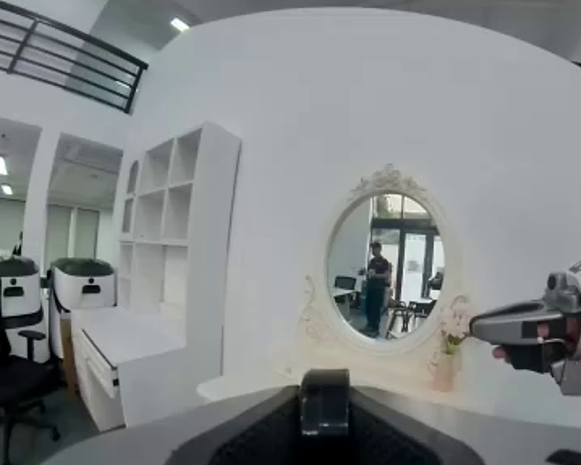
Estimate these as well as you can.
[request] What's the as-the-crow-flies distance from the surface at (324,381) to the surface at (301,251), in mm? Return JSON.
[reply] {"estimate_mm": 973}
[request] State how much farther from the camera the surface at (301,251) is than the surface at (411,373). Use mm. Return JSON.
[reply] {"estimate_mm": 348}
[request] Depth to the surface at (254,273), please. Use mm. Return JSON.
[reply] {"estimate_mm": 1218}
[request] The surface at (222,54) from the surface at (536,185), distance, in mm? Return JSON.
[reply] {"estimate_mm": 2193}
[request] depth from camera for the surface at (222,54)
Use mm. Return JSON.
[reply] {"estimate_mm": 1770}
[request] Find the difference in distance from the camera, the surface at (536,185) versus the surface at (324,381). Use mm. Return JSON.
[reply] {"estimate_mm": 496}
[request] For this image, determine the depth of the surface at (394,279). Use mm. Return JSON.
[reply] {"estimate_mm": 846}
